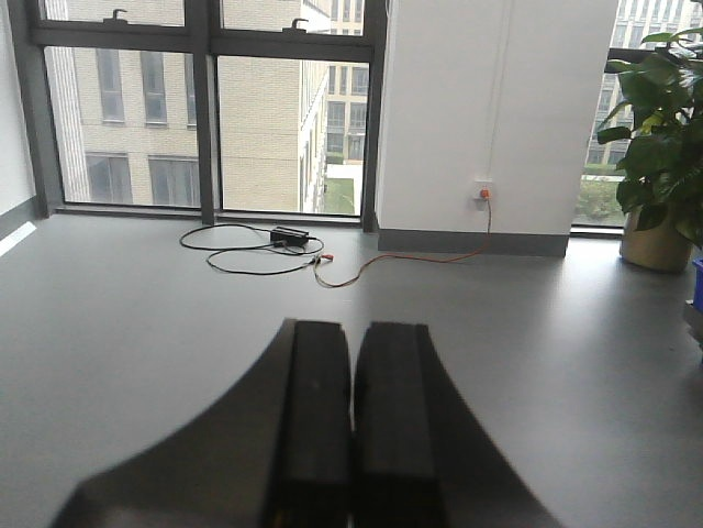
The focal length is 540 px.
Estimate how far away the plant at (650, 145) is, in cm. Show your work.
Physical size ≈ 86.7 cm
Edges: (650, 35), (650, 228)
Size in the image = 228 − 35 = 193 px
Depth = focal length × physical size / size in the image = 540 × 86.7 / 193 = 242.6 cm
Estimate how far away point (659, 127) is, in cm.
232.3
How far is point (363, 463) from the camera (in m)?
0.084
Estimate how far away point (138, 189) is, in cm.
286.5
